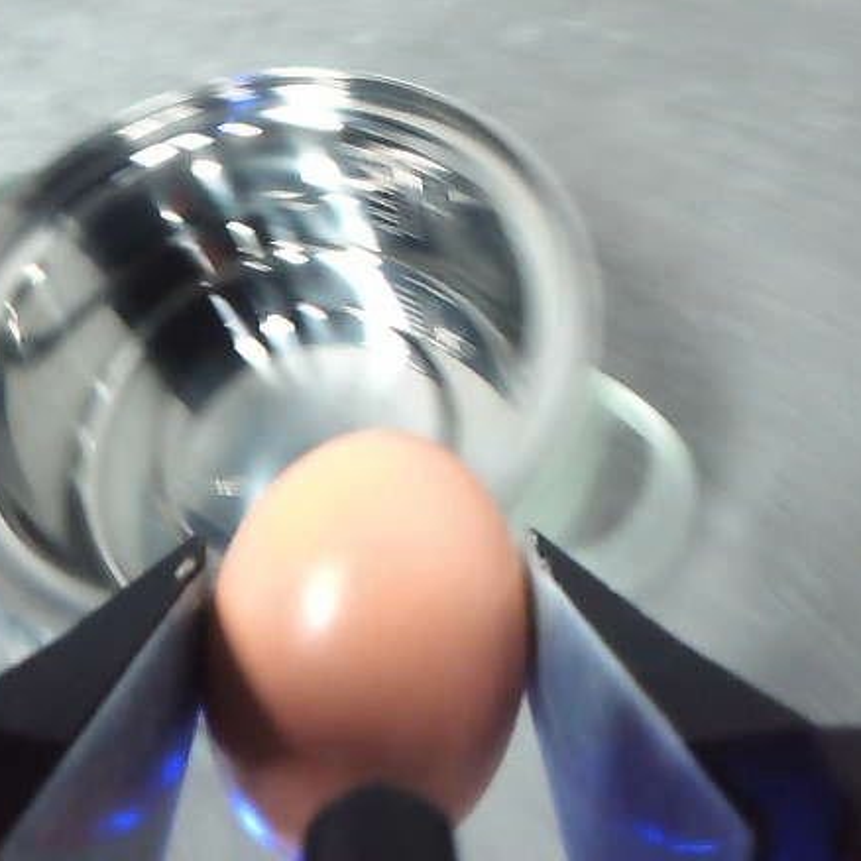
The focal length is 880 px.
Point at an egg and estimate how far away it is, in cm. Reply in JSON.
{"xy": [370, 630], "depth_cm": 9.8}
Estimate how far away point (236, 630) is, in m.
0.11
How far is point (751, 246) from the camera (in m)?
0.44
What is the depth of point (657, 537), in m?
0.25
